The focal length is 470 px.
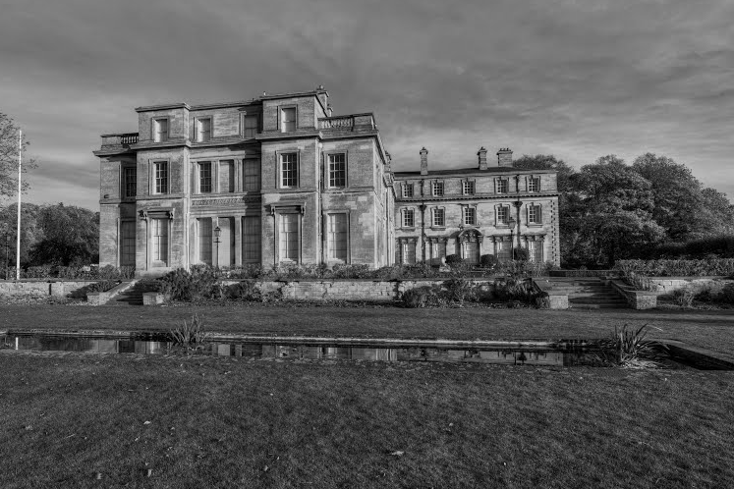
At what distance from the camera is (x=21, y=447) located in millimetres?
3968

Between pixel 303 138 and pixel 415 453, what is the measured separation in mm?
24643

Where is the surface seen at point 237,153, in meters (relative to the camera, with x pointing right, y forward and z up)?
(-8.04, 28.29, 5.57)

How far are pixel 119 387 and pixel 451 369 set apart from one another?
478 cm

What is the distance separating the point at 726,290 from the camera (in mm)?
19741

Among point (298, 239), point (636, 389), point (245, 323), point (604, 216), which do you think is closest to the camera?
point (636, 389)

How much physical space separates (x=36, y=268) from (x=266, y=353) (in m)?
25.2

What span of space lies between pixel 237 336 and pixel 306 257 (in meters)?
16.5

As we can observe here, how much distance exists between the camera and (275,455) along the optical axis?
13.0 ft

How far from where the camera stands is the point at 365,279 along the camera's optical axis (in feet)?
71.4

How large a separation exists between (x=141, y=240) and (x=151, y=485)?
89.4 feet

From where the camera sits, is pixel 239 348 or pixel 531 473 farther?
pixel 239 348

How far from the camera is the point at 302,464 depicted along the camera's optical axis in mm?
3796

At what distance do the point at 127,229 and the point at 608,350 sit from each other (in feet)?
92.2

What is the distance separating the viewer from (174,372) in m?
6.90

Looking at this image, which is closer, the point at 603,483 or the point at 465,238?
the point at 603,483

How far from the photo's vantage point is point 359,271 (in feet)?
78.0

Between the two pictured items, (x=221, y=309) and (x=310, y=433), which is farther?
(x=221, y=309)

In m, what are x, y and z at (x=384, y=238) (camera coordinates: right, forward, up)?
(1.22, 35.33, 0.46)

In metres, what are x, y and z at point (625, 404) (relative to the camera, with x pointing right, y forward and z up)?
(2.97, 5.62, -1.86)

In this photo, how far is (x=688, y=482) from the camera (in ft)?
12.0

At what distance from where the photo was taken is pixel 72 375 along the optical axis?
653 centimetres

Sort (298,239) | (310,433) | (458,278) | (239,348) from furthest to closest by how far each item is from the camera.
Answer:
(298,239) > (458,278) > (239,348) > (310,433)
